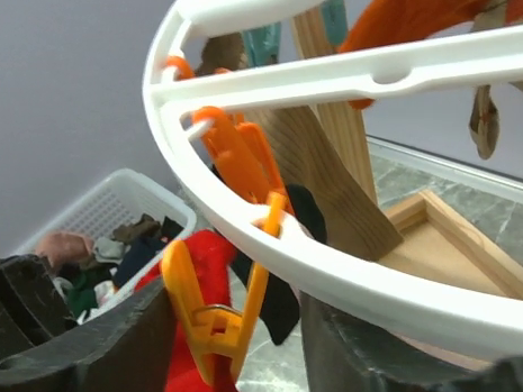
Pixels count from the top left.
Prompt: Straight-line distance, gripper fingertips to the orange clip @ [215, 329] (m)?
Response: 0.017 m

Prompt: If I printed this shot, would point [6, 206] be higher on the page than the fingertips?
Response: yes

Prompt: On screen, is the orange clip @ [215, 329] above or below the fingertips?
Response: below

